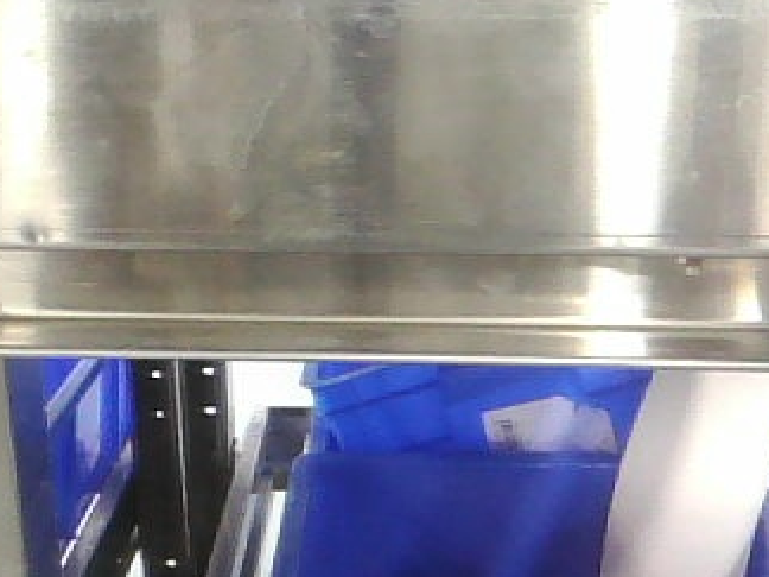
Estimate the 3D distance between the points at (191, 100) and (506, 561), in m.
0.705
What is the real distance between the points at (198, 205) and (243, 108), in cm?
2.8
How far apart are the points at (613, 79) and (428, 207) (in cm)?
5.5
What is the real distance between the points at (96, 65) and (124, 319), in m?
0.081
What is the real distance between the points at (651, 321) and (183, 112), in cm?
14.4
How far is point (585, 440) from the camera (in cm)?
94.4
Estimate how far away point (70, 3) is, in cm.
29.3
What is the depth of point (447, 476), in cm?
90.9
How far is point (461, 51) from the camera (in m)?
0.289
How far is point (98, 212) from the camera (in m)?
0.303
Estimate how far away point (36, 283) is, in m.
0.343
